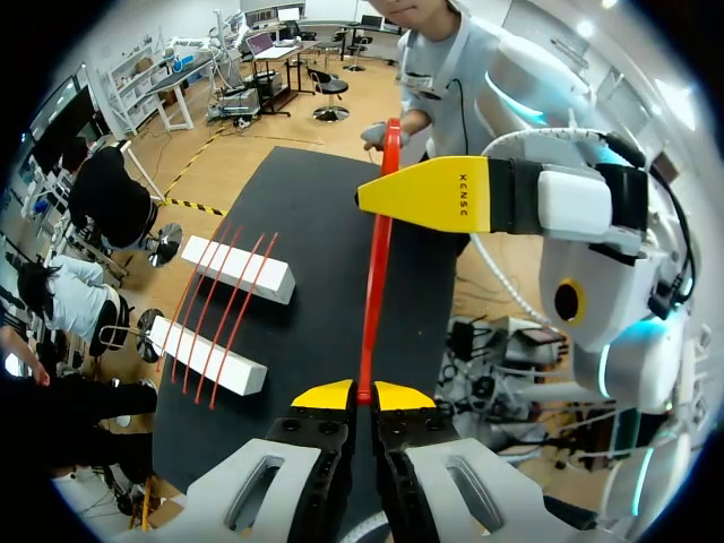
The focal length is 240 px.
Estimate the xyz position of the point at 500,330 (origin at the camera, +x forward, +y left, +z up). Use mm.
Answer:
(1109, -700, -269)

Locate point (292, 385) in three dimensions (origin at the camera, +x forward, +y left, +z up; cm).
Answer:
(48.3, 16.9, -23.6)

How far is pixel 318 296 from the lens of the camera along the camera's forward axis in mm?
565

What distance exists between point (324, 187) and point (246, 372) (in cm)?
55.8

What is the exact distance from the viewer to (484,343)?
116.0cm

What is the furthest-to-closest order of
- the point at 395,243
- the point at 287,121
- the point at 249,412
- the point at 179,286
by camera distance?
the point at 287,121 → the point at 179,286 → the point at 395,243 → the point at 249,412

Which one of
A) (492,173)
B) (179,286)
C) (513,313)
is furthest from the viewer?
(513,313)

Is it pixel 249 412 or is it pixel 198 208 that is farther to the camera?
pixel 198 208

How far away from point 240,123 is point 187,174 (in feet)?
2.56

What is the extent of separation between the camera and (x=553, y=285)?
0.399ft

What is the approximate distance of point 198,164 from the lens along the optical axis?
64.79 inches

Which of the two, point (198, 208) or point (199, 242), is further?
point (198, 208)

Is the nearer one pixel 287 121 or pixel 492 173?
pixel 492 173

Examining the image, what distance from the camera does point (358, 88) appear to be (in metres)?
2.34

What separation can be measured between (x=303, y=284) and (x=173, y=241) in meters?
1.54

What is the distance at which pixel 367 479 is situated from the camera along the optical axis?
1.360 feet

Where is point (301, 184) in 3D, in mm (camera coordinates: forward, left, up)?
(682, 205, 295)

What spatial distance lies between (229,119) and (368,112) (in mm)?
1597

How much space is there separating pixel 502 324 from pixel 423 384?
0.83 meters

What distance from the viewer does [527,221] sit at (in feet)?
0.22

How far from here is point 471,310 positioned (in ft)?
4.67

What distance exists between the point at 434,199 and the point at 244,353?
1.827 ft

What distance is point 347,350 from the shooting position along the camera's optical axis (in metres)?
0.53
